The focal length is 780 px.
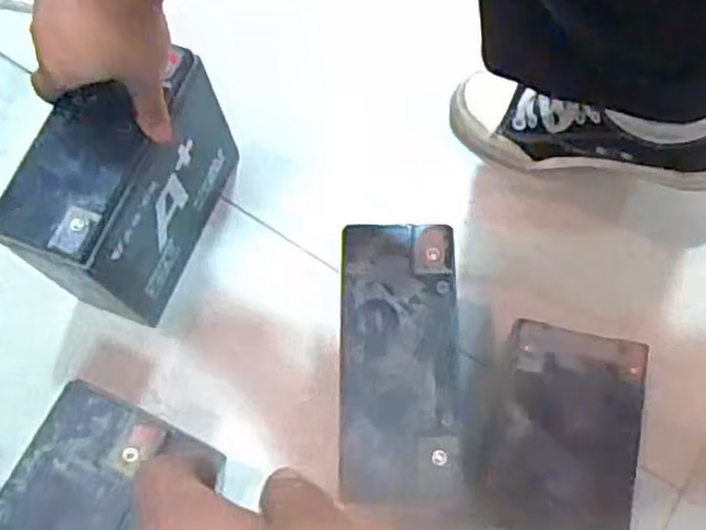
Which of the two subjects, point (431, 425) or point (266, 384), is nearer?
point (431, 425)

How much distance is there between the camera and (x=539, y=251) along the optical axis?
0.692 metres

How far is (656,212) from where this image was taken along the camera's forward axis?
0.699 meters

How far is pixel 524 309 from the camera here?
66.8cm

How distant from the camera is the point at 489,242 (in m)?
0.691

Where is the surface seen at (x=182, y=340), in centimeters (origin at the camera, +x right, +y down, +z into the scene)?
(-14.4, 6.4, 66.8)

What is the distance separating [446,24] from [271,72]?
0.162 m

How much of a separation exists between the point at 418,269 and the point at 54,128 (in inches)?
10.49

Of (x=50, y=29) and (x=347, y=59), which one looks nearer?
(x=50, y=29)

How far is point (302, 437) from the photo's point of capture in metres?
0.623

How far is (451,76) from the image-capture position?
0.702 metres

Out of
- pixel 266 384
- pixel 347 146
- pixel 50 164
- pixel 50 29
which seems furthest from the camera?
pixel 347 146

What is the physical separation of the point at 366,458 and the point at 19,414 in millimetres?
334

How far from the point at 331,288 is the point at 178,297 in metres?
0.132

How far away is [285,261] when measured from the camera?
69.8 centimetres

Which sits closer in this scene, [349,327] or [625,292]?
[349,327]

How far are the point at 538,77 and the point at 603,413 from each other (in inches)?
9.81

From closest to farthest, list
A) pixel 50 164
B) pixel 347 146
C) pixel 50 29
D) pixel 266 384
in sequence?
pixel 50 29 → pixel 50 164 → pixel 266 384 → pixel 347 146

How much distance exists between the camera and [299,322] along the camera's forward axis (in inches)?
26.66

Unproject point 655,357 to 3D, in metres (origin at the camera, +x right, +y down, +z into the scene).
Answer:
(0.258, 0.079, 0.657)

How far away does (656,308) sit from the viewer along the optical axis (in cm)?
66.9

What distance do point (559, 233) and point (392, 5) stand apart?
9.86 inches

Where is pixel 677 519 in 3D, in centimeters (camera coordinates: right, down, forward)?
(25.8, 20.3, 61.5)
